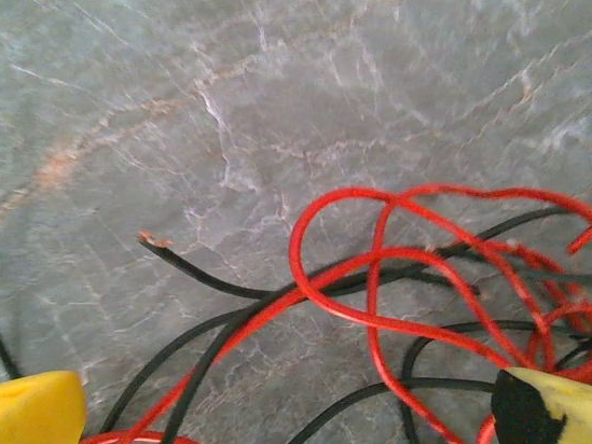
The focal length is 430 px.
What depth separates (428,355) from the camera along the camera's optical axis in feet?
0.510

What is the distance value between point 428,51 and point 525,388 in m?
0.149

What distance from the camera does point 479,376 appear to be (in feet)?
0.513

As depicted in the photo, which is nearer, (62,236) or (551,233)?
(62,236)

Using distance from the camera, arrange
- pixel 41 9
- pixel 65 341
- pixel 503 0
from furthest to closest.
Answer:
1. pixel 503 0
2. pixel 41 9
3. pixel 65 341

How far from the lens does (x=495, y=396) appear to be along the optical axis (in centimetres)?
9.3

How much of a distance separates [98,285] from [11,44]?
0.100m

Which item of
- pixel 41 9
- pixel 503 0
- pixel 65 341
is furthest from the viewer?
pixel 503 0

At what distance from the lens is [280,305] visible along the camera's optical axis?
0.480ft

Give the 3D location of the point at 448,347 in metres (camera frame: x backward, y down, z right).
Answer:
(-0.157, 0.046, 0.056)

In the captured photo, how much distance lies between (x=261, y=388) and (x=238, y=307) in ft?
0.094

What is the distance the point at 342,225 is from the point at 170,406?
0.088m

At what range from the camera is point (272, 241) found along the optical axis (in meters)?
0.156

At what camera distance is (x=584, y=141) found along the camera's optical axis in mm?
188

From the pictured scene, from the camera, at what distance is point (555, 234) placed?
17.5 cm

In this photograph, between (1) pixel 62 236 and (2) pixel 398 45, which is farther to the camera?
(2) pixel 398 45

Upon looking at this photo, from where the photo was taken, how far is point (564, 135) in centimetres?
18.7

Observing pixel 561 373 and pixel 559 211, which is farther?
pixel 559 211

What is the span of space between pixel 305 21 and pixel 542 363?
0.543 ft

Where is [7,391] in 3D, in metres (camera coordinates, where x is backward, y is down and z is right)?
(-0.078, 0.033, -0.056)

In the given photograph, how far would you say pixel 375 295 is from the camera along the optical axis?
154 mm

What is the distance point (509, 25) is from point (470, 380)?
15.6 cm

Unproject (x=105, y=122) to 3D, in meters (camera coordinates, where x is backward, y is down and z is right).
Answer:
(-0.157, -0.038, -0.072)
